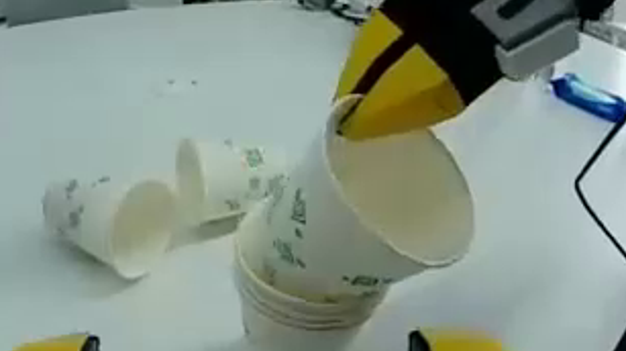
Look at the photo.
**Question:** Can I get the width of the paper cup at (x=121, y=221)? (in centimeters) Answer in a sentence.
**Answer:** The width of the paper cup at (x=121, y=221) is 5.8 centimetres.

